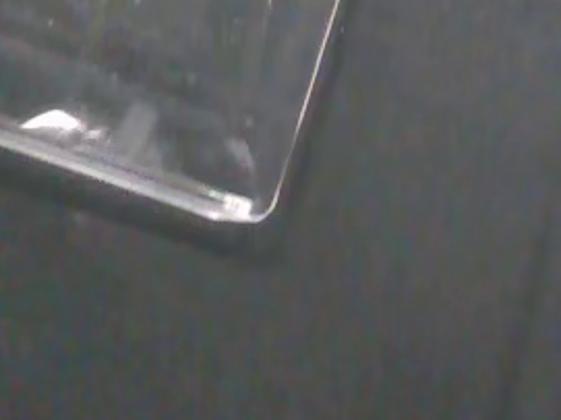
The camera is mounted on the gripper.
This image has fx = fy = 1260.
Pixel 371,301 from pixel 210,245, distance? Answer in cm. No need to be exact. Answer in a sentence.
Measured point to point, pixel 371,301 and pixel 210,245 are 4 centimeters apart.
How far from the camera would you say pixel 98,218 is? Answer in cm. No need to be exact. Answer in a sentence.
The estimated depth of pixel 98,218 from the camera is 31 centimeters.
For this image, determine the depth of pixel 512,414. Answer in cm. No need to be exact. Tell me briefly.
Judging by eye, pixel 512,414 is 33 centimeters from the camera.
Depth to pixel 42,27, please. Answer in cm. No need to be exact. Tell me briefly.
The depth at pixel 42,27 is 32 centimeters.
